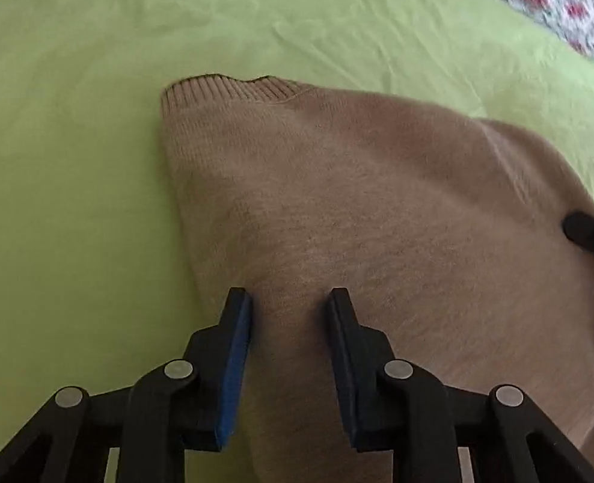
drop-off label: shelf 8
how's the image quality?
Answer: A bit soft, evenly lit
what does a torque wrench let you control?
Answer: It lets you control how tightly a bolt or nut is turned.
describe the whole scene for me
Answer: A brown knit garment with a ribbed edge is spread on a plain light green cloth. Black gripper fingers reach in from the bottom, and another dark piece shows at the right edge. A bit of floral-patterned fabric is visible in the top right corner.
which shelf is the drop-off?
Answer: The drop-off is shelf 8.
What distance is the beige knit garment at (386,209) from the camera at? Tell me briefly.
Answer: Depth: 160 mm.
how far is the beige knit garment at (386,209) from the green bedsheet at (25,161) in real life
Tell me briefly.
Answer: Roughly 192 mm in a straight line.
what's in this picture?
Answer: A brown knit garment lying on a green sheet, with black gripper jaws in front of it.
